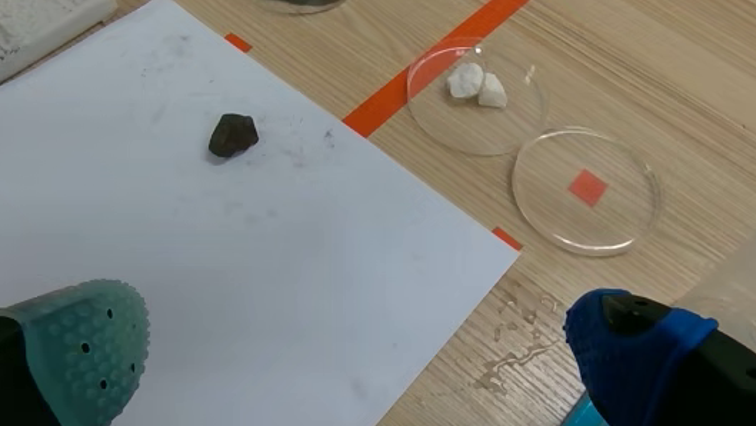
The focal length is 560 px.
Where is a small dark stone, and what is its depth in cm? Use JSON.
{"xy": [236, 132], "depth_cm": 31.3}
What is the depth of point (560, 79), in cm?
37.9
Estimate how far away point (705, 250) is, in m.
0.33
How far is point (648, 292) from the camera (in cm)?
31.8
